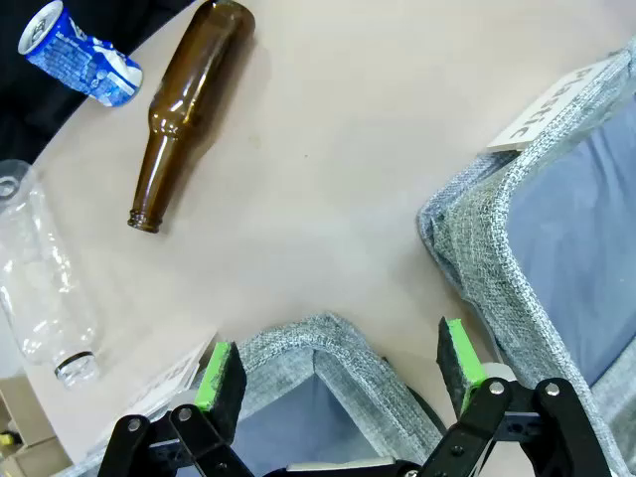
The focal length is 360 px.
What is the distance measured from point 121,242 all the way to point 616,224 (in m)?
0.415

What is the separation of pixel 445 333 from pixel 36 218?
40.7 centimetres

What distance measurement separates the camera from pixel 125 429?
83 mm

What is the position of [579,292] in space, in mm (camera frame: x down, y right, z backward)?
(35, 191, -212)

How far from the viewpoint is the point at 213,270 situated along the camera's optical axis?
26.8cm

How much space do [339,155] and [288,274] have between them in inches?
3.74

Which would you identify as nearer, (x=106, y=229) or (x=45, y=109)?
(x=106, y=229)

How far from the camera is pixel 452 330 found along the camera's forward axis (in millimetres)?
125

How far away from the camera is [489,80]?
246 mm

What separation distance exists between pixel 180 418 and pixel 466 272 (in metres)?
0.142

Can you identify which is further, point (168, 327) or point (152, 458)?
point (168, 327)

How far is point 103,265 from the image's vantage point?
286 mm

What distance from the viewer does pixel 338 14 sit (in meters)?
0.273

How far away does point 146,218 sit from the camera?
0.805 feet

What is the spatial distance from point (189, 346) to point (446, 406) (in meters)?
0.201

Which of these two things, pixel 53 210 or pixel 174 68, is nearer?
pixel 174 68

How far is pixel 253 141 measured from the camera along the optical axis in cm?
27.3

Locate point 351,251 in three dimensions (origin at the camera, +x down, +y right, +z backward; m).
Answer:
(0.006, 0.023, -0.252)

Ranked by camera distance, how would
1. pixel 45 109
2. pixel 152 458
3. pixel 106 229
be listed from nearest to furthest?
pixel 152 458 → pixel 106 229 → pixel 45 109

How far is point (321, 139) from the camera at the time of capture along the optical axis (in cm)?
26.4

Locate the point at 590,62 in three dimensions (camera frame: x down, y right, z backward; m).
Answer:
(-0.168, 0.251, -0.231)

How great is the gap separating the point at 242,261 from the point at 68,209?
0.677ft

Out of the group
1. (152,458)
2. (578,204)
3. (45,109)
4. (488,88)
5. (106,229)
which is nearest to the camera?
(152,458)
